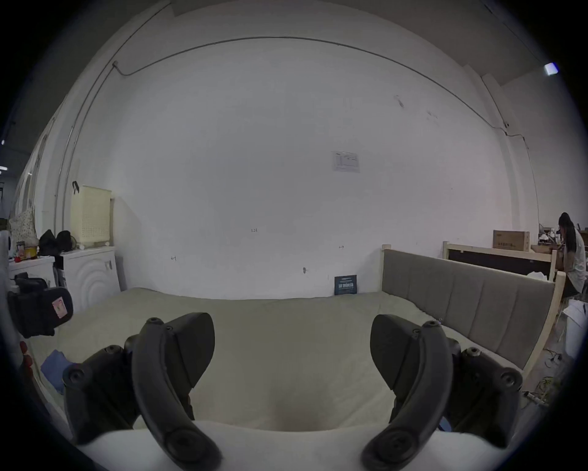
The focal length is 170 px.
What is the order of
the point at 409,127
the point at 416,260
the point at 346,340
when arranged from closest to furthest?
the point at 346,340, the point at 416,260, the point at 409,127

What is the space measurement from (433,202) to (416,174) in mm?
322

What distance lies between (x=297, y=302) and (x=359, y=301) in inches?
15.87

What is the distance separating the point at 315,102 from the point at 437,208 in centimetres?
147.0

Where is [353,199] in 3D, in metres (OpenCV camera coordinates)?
(0.436, -0.265, 1.204)

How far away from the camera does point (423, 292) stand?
2.324 feet

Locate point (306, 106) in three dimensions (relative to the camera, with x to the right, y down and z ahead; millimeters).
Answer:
(96, -1034, 1148)

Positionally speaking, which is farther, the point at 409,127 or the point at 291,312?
the point at 409,127

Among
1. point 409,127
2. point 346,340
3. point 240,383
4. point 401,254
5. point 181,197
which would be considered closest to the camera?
point 240,383

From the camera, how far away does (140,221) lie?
1062 millimetres

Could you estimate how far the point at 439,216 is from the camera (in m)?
1.30

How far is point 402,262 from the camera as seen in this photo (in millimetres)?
929

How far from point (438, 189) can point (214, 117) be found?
83.60 inches

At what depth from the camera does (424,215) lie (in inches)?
50.19

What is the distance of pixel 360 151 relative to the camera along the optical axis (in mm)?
1199

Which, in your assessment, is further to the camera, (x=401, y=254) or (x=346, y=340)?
(x=401, y=254)

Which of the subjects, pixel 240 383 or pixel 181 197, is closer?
pixel 240 383

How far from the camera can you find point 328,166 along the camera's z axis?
3.871 feet

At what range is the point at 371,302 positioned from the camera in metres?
0.97

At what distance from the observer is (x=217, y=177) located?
111.6 cm

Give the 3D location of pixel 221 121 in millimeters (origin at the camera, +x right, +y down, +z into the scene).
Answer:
(-574, -900, 1103)

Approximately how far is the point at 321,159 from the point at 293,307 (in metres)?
1.02

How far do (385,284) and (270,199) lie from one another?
1.00 meters
